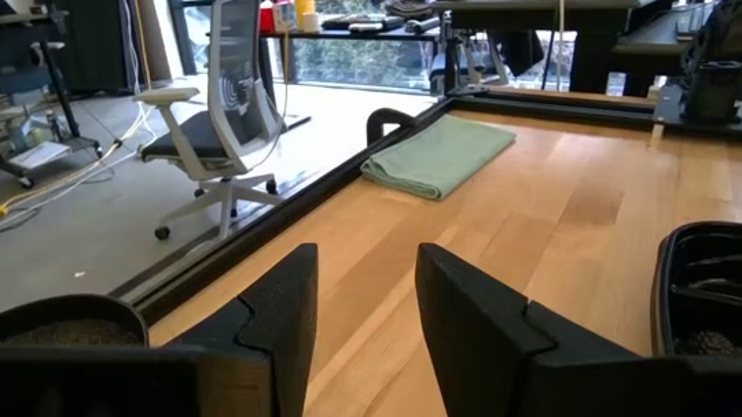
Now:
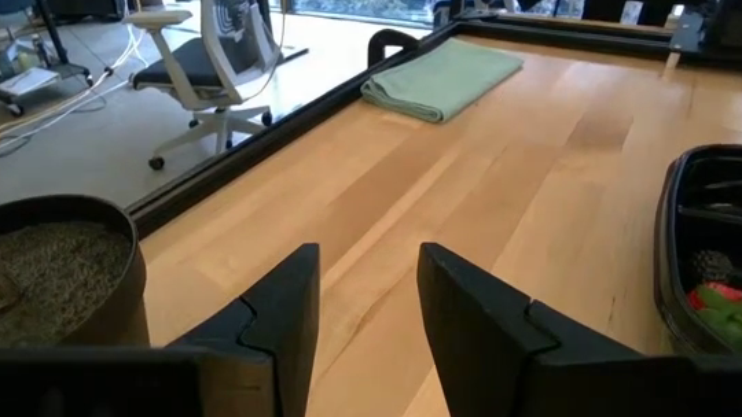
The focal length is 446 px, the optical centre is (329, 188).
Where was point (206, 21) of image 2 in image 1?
[213, 97]
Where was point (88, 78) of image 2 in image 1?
[98, 150]
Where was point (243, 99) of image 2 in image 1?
[248, 169]
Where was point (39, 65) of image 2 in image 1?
[51, 139]
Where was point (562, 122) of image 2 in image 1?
[556, 196]
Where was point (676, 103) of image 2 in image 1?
[665, 173]
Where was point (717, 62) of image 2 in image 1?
[700, 132]
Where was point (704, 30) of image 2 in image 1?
[684, 102]
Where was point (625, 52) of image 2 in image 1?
[613, 124]
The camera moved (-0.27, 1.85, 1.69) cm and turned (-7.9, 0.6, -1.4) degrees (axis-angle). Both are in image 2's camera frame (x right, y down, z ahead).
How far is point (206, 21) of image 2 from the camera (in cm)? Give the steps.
In image 1: (213, 97)
Lens distortion: small
Corrected for the turn = (213, 97) rotated by (7.9, -0.6, 1.4) degrees = (206, 27)
Shift in y = 27 − 21 = 6 px, too small to triangulate
Depth ≈ 164.8 cm
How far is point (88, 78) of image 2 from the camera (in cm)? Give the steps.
In image 1: (98, 150)
Lens distortion: small
Corrected for the turn = (98, 150) rotated by (7.9, -0.6, 1.4) degrees = (89, 81)
Shift in y = 81 − 78 = 3 px, too small to triangulate
Depth ≈ 313.7 cm
